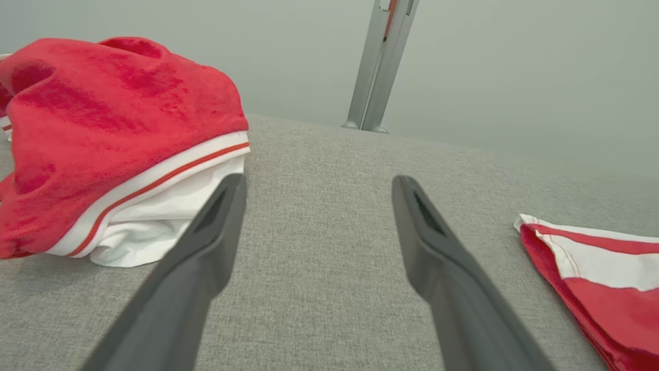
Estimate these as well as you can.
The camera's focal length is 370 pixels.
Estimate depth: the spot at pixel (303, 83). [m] 0.714 meters
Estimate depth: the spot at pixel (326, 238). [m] 0.269 meters
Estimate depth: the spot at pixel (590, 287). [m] 0.257 meters
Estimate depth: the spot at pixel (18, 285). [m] 0.196 meters
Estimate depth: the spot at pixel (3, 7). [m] 0.597 meters
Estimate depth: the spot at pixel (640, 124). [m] 0.804 meters
